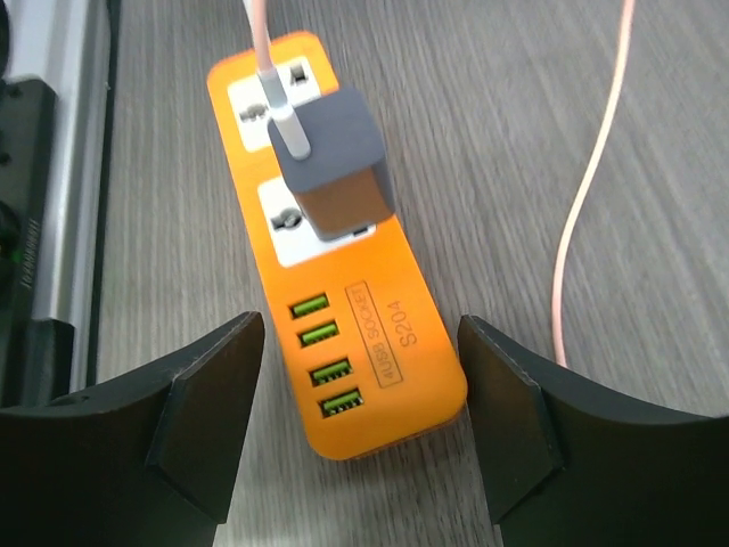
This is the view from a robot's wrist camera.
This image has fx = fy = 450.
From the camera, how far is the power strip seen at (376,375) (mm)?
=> The depth is 127 mm.
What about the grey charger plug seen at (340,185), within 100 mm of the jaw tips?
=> Yes
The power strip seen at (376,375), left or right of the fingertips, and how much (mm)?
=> Close to 6 mm right.
